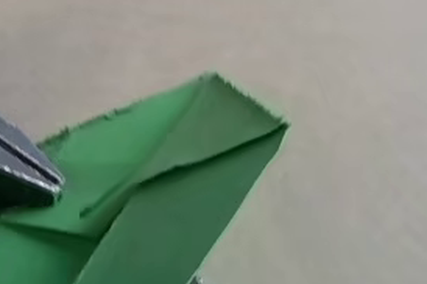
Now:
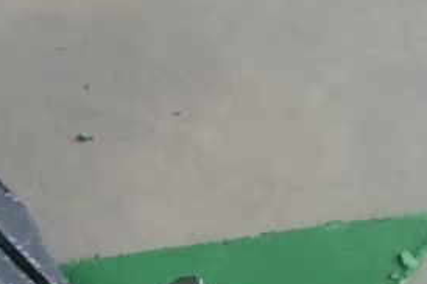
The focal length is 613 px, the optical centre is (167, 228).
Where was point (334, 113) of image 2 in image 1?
[128, 44]
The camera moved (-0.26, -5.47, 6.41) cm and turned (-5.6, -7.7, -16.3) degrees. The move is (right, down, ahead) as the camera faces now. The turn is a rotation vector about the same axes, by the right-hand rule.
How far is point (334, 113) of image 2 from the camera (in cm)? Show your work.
In image 1: (128, 44)
Lens distortion: small
Without the rotation = (128, 44) rotated by (5.6, 7.7, 16.3) degrees = (274, -16)
Disparity in y = -16 - 113 = -129 px
Pixels from centre = -16 - 228 = -244 px
Depth = (focal length * move down - pixels from centre * move ahead) / disparity = (613 * (-5.47) - (-244) * 6.41) / (-129) = (-3353.11 - (-1564.04)) / (-129) = -1789.07 / (-129) = 13.9 cm
